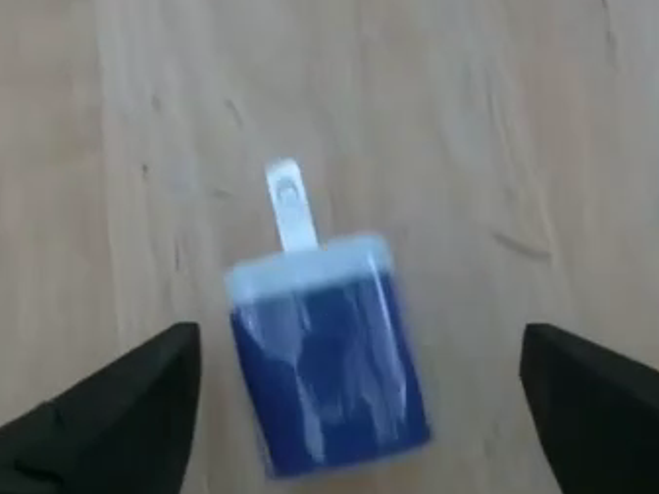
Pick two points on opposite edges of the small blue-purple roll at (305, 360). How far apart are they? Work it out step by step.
True span: about 2.7 cm
Edges: (244, 375), (404, 337)
Span in pixels = sqrt((404 - 244)^2 + (375 - 337)^2) = 164 px
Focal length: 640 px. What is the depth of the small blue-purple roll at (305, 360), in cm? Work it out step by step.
Distance from the camera = focal length * true span / span in pixels = 640 * 2.7 / 164 = 10.5 cm
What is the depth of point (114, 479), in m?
0.07
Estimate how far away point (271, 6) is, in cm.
14.4
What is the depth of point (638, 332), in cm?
12.8
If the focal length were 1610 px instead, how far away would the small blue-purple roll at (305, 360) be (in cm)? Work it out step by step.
Distance from the camera = focal length * true span / span in pixels = 1610 * 2.7 / 164 = 26.5 cm
